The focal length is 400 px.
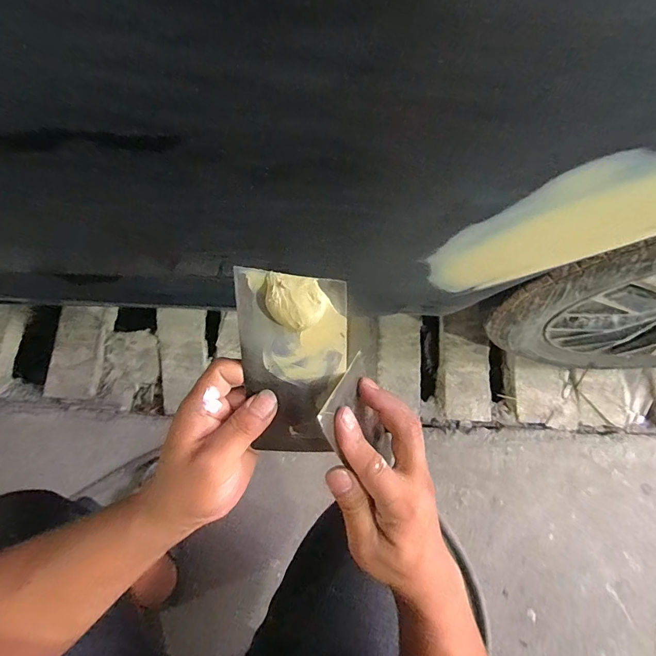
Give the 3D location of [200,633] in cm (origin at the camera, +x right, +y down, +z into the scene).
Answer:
(-22.8, 54.8, 71.1)

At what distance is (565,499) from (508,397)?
0.733ft

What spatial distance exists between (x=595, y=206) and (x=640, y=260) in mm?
205

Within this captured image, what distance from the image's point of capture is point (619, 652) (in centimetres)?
70.9

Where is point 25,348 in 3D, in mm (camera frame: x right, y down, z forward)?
(-717, 50, 939)

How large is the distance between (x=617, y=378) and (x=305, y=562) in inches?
31.31

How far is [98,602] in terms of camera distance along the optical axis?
0.982 feet

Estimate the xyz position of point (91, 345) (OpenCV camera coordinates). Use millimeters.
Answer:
(-533, 39, 894)

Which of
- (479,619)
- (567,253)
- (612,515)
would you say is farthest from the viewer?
(612,515)

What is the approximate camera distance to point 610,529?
2.540ft

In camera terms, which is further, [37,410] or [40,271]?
[37,410]

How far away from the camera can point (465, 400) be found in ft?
2.896

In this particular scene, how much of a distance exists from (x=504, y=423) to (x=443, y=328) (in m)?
0.246

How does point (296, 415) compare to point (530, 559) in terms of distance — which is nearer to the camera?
point (296, 415)

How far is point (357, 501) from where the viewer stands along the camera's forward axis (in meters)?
0.273

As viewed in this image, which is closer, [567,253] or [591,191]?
[591,191]

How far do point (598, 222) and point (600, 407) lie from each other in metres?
0.715

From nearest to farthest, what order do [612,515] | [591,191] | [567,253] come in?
[591,191] → [567,253] → [612,515]

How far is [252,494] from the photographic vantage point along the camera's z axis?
0.791m

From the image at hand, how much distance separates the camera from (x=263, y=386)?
283 millimetres

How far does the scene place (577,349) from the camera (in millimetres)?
764

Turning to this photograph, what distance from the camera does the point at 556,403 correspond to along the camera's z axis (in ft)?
2.856

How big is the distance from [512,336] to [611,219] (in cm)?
39.0
